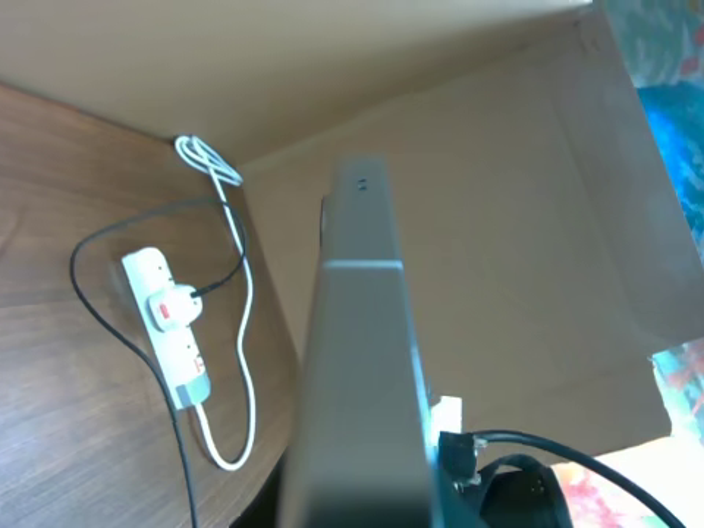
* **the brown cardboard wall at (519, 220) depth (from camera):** 0.870 metres.
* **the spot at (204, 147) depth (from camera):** 0.832 metres.
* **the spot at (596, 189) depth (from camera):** 0.840 metres.
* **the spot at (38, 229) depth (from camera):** 0.475 metres.
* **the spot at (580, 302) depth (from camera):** 0.859 metres.
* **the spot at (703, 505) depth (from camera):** 2.098 metres.
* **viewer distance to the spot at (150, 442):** 0.521 metres.
